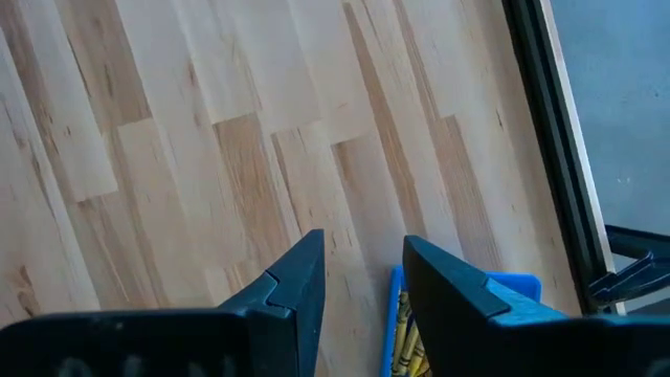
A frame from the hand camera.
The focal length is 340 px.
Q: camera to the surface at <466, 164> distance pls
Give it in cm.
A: The camera is 30.4 centimeters from the surface at <466, 164>.
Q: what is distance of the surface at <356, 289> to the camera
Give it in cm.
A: I'd say 30.0 centimeters.
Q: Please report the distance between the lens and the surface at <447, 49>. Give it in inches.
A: 11.8 inches, roughly.
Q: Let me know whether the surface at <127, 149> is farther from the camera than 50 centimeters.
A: no
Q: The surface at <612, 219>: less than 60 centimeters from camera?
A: no
